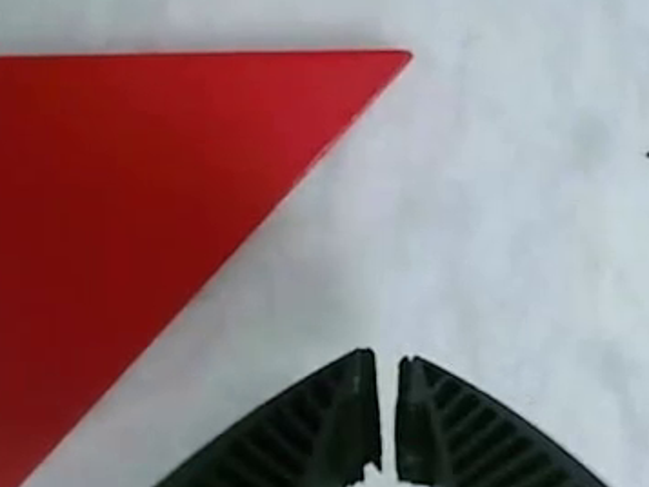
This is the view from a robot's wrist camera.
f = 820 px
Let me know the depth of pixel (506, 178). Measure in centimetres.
Approx. 13.9 centimetres
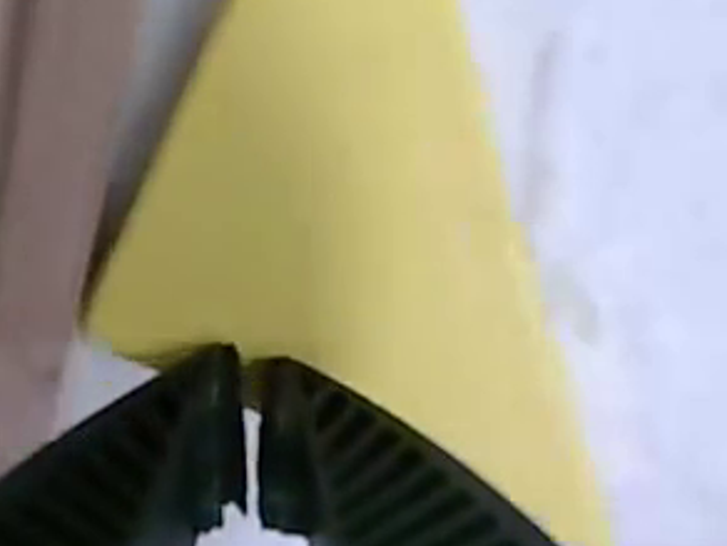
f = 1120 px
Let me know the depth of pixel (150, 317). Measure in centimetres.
Approx. 12.8 centimetres
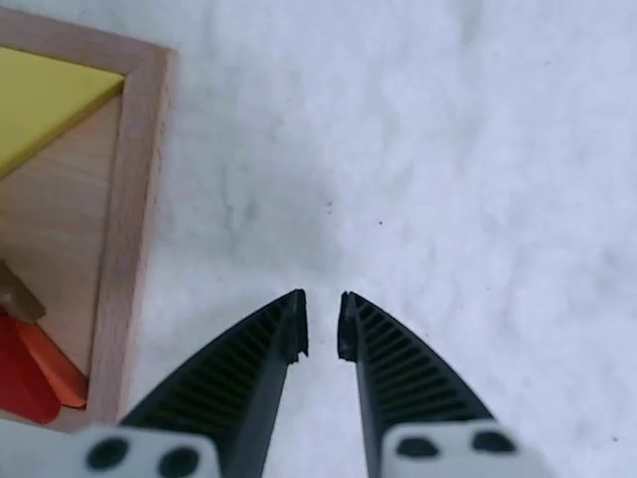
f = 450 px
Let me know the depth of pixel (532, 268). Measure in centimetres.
Approx. 13.6 centimetres
